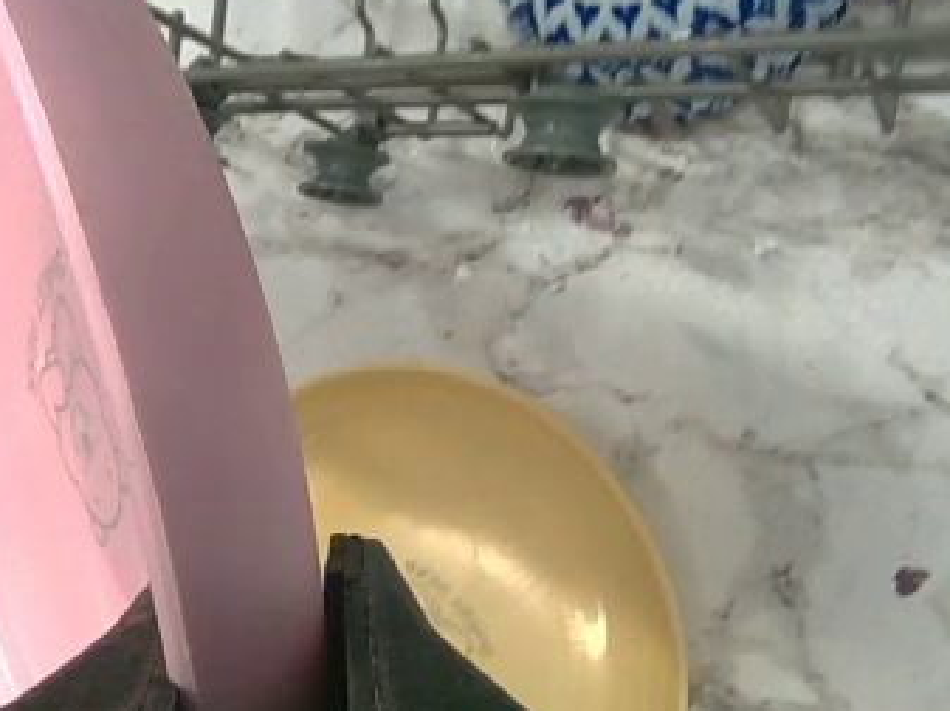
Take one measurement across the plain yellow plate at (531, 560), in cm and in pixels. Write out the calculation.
Real size ≈ 15.7 cm
Edge pixels: (309, 387), (684, 671)
Size in pixels = √((684 − 309)² + (671 − 387)²) = 470 px
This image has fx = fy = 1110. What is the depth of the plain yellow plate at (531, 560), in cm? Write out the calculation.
Depth = focal length × real size ÷ size in pixels = 1110 × 15.7 ÷ 470 = 37.1 cm
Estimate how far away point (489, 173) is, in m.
0.384
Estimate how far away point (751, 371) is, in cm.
33.7
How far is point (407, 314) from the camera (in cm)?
40.1
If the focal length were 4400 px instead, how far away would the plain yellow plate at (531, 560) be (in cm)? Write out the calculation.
Depth = focal length × real size ÷ size in pixels = 4400 × 15.7 ÷ 470 = 147.0 cm
